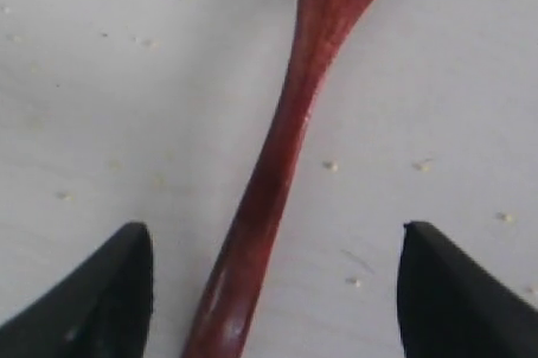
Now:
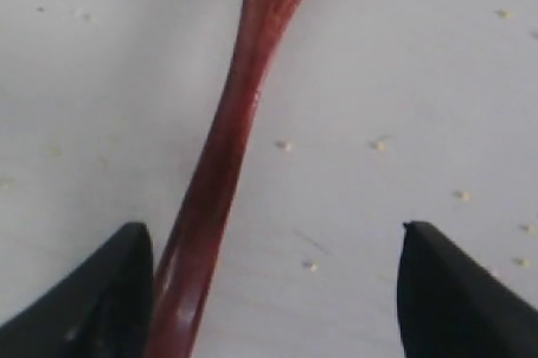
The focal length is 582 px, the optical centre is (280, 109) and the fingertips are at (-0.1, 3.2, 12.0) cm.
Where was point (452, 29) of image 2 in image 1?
[497, 56]
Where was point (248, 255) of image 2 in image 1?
[296, 270]
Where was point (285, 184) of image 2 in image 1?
[332, 202]
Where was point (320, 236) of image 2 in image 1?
[364, 254]
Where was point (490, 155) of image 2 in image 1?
[532, 179]
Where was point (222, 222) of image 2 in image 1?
[271, 236]
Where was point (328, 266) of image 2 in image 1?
[371, 283]
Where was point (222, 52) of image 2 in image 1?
[274, 77]
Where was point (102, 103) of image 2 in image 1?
[159, 123]
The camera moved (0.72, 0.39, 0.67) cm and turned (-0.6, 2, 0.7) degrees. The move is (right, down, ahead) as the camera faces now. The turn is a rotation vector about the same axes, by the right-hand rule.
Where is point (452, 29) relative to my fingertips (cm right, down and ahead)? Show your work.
In image 1: (497, 56)
Lens distortion: small
With the camera's turn undone = (497, 56) rotated by (0.6, -2, -0.7) degrees = (474, 48)
Parallax in x = 474 - 452 = 22 px
Pixels from centre = 474 - 280 = 194 px
Depth = (focal length * move right - pixels from centre * move ahead) / parallax = (582 * 0.72 - 194 * 0.67) / 22 = (419.04 - 129.98) / 22 = 289.06 / 22 = 13.1 cm
Right of the camera = (x - centre x) * depth / focal length = (452 - 280) * 13.1 / 582 = 3.9 cm
Down from the camera = (y - centre y) * depth / focal length = (29 - 109) * 13.1 / 582 = -1.8 cm
From the fingertips = (right, down, depth) - fingertips = (3.9, -1.8, 13.1) - (-0.1, 3.2, 12.0) = (4.0, -5.0, 1.1) cm
Would closing now pinch that exact spot? no
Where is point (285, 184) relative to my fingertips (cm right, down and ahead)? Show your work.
In image 1: (332, 202)
Lens distortion: small
With the camera's turn undone = (332, 202) rotated by (0.6, -2, -0.7) degrees = (313, 195)
Parallax in x = 313 - 285 = 28 px
Pixels from centre = 313 - 280 = 33 px
Depth = (focal length * move right - pixels from centre * move ahead) / parallax = (582 * 0.72 - 33 * 0.67) / 28 = (419.04 - 22.11) / 28 = 396.93 / 28 = 14.2 cm
Right of the camera = (x - centre x) * depth / focal length = (285 - 280) * 14.2 / 582 = 0.1 cm
Down from the camera = (y - centre y) * depth / focal length = (184 - 109) * 14.2 / 582 = 1.8 cm
From the fingertips = (right, down, depth) - fingertips = (0.1, 1.8, 14.2) - (-0.1, 3.2, 12.0) = (0.2, -1.4, 2.2) cm
Would closing now pinch that exact spot? no
